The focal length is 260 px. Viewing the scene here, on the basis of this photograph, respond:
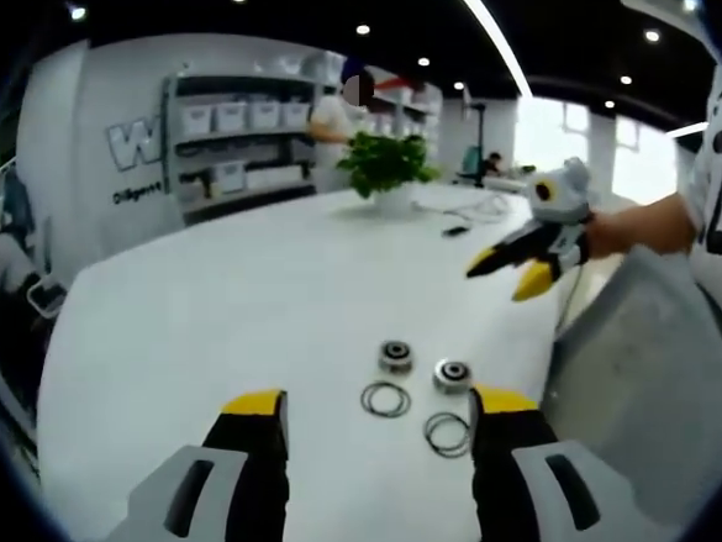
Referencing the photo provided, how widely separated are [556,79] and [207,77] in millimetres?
5470

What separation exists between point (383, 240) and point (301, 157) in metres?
2.636

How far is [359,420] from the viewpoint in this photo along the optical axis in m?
0.228

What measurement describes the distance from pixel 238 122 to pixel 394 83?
2.728 m

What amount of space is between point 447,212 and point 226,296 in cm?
86.3

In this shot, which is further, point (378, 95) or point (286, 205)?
point (378, 95)

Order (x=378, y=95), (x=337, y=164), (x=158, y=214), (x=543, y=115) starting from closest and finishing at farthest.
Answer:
(x=337, y=164), (x=158, y=214), (x=378, y=95), (x=543, y=115)

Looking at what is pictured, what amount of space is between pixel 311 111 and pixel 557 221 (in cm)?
266.7

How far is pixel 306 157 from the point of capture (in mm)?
2924

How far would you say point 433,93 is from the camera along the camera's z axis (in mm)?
3923

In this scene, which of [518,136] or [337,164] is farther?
[518,136]

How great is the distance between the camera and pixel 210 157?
215.6 cm

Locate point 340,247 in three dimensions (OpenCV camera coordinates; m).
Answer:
(-0.053, -0.059, 0.657)

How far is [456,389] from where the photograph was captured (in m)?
0.243

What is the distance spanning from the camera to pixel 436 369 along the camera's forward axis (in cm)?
26.4

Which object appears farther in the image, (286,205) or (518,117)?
(518,117)

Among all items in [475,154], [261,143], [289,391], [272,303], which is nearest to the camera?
[289,391]

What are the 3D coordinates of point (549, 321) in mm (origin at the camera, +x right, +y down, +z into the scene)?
(308, 84, 344)

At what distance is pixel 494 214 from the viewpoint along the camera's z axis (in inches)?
39.92

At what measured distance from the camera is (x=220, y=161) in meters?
2.253

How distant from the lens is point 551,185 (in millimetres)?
235

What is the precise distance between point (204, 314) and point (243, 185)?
2.254 m

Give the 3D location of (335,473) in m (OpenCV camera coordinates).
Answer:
(-0.025, 0.173, 0.175)
